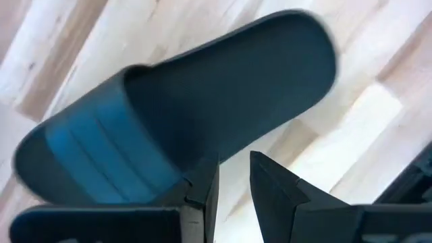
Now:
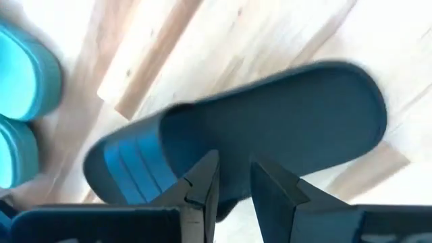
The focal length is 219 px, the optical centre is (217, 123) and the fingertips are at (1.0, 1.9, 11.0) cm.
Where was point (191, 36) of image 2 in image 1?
[107, 23]
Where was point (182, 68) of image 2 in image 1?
[100, 58]
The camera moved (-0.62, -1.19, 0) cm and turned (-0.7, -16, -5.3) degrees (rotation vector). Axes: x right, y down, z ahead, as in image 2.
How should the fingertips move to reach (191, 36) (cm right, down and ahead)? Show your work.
Match in image 1: (107, 23)
Lens distortion: small
With the camera's turn undone = (107, 23) rotated by (0.7, 16, 5.3) degrees = (184, 22)
Disparity in y = 22 - 36 = -14 px
Pixels from centre = 22 - 123 = -101 px
Depth = (focal length * move down - pixels from centre * move ahead) / disparity = (219 * (-1.19) - (-101) * 0) / (-14) = (-260.61 - 0) / (-14) = -260.61 / (-14) = 18.6 cm
Right of the camera = (x - centre x) * depth / focal length = (191 - 217) * 18.6 / 219 = -2.2 cm
Down from the camera = (y - centre y) * depth / focal length = (36 - 123) * 18.6 / 219 = -7.4 cm
Offset = (right, down, depth) - fingertips = (-2.2, -7.4, 18.6) - (1.0, 1.9, 11.0) = (-3.2, -9.3, 7.6) cm
Is that point where the fingertips would close? no
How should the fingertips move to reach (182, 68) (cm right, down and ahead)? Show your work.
Match in image 1: (100, 58)
Lens distortion: small
With the camera's turn undone = (100, 58) rotated by (0.7, 16, 5.3) degrees = (175, 54)
Disparity in y = 54 - 68 = -14 px
Pixels from centre = 54 - 123 = -69 px
Depth = (focal length * move down - pixels from centre * move ahead) / disparity = (219 * (-1.19) - (-69) * 0) / (-14) = (-260.61 - 0) / (-14) = -260.61 / (-14) = 18.6 cm
Right of the camera = (x - centre x) * depth / focal length = (182 - 217) * 18.6 / 219 = -3.0 cm
Down from the camera = (y - centre y) * depth / focal length = (68 - 123) * 18.6 / 219 = -4.7 cm
Offset = (right, down, depth) - fingertips = (-3.0, -4.7, 18.6) - (1.0, 1.9, 11.0) = (-4.0, -6.6, 7.6) cm
Is that point where the fingertips would close? no
